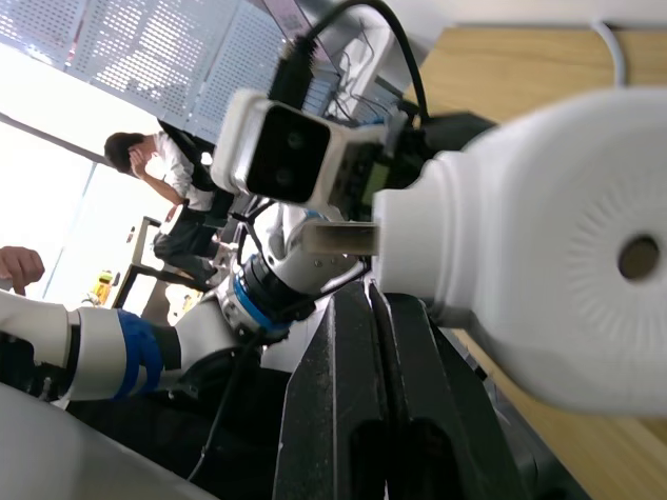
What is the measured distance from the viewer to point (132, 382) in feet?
0.973

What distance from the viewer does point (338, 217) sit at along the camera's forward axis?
0.210 m

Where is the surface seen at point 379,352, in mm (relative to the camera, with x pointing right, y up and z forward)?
(8, -17, 68)

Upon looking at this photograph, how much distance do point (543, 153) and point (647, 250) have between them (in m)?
0.029

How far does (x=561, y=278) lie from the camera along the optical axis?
0.264 feet

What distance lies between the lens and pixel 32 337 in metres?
0.262

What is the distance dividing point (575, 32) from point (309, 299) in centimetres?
37.7

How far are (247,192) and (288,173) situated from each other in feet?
0.068

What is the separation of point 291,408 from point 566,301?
53 mm

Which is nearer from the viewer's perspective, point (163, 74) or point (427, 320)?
point (427, 320)

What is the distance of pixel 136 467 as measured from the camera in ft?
0.708

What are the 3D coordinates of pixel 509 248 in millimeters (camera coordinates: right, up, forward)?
(33, 0, 79)

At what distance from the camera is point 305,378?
0.218ft

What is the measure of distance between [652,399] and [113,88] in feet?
4.693

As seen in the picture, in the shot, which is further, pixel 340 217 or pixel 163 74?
pixel 163 74

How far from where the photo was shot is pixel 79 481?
18.0 centimetres

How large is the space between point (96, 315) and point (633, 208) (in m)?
0.320

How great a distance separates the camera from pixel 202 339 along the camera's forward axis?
321 millimetres

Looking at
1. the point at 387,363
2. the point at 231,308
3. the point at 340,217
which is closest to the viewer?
the point at 387,363

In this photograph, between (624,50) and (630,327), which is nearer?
(630,327)

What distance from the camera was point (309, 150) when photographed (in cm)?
18.9

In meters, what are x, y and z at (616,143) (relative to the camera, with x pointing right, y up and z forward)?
(0.051, 0.019, 0.074)

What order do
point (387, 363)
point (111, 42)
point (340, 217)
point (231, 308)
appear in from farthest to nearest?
1. point (111, 42)
2. point (231, 308)
3. point (340, 217)
4. point (387, 363)
